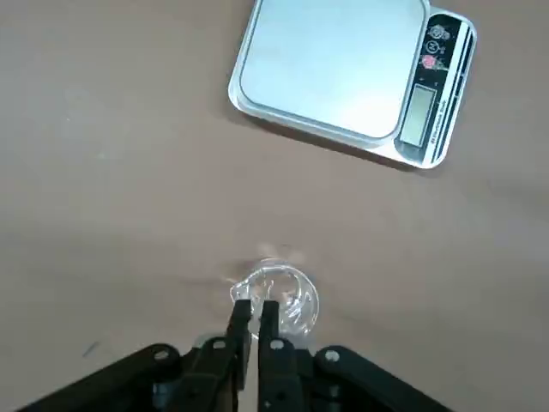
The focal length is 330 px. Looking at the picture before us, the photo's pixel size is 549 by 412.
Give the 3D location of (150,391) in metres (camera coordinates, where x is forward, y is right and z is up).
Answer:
(0.098, -0.037, -0.054)

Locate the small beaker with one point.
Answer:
[280,297]

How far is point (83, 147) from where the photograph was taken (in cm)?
29.8

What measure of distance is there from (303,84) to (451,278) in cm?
22.5

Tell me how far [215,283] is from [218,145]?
4.96 inches

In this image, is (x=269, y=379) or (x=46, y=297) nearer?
(x=269, y=379)

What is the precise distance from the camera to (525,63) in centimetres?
32.3

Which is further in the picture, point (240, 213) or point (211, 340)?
point (240, 213)

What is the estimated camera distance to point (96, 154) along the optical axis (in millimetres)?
299

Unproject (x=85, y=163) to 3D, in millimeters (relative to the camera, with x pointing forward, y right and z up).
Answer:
(298, -172, 43)

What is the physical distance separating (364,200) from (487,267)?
5.34 inches

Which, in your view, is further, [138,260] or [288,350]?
[138,260]

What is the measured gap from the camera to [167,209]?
11.85 inches

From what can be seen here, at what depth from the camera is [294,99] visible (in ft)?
0.904

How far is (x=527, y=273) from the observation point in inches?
12.52

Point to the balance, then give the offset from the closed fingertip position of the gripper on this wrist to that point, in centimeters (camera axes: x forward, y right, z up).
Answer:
(334, 69), offset (12.2, 5.7, 16.9)

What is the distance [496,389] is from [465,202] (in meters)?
0.180

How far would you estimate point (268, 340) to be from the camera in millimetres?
113

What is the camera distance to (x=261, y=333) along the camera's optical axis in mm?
120
